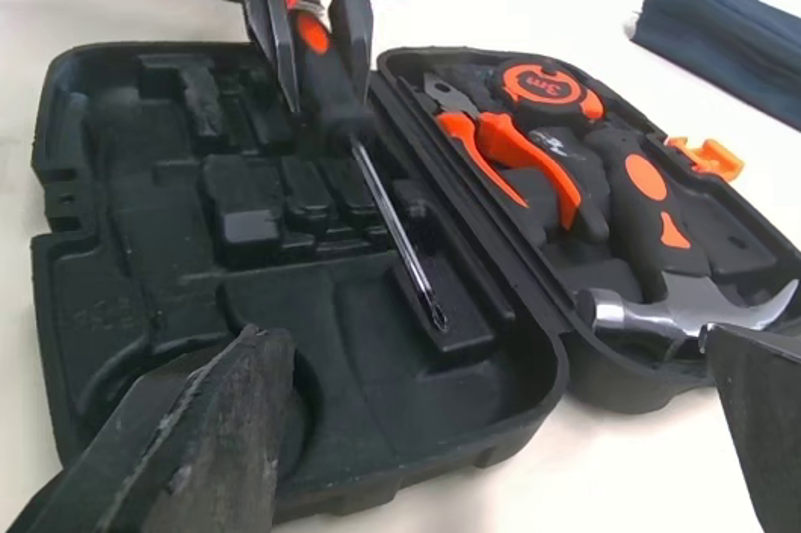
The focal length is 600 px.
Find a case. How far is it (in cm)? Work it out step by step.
Position in the image: (206, 219)
Edge pixels: (35, 281), (635, 281)
Size in pixels = 635 - 35 = 600 px
True size ≈ 21.3 cm
Depth = focal length × true size / size in pixels = 600 × 21.3 / 600 = 21.3 cm
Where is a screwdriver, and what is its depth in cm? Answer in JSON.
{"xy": [346, 126], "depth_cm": 23.5}
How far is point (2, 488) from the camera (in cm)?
15.4
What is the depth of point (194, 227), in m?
0.227
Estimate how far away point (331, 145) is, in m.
0.241
